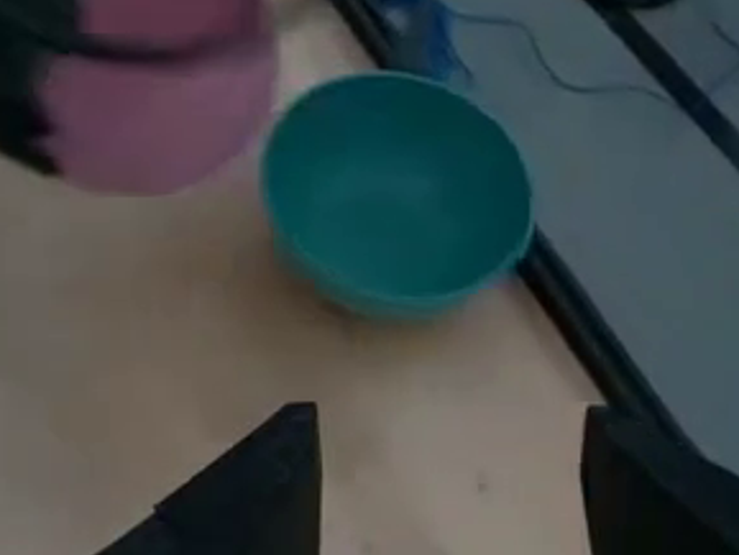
What distance separates the surface at (676, 121) from the camera? Tell me briefly.
Answer:
Somewhere near 163.2 cm.
How far off is the surface at (62, 136) from the surface at (668, 80)? Tell me briefly.
Answer:
Looks like 156.1 cm.
The surface at (510, 285) — depth? Tell me briefly.
Answer:
Depth: 50.5 cm.
Depth ordering question: the surface at (62, 136) in front of the surface at (668, 80) relative to the camera?
Answer:
Yes
From the surface at (479, 31), how far is the surface at (676, 121)? Tell me briefly.
Answer:
About 42.7 cm, straight-line.
What is the depth value of the surface at (479, 31)? Answer in a sentence.
Answer:
It's about 168.8 cm away.
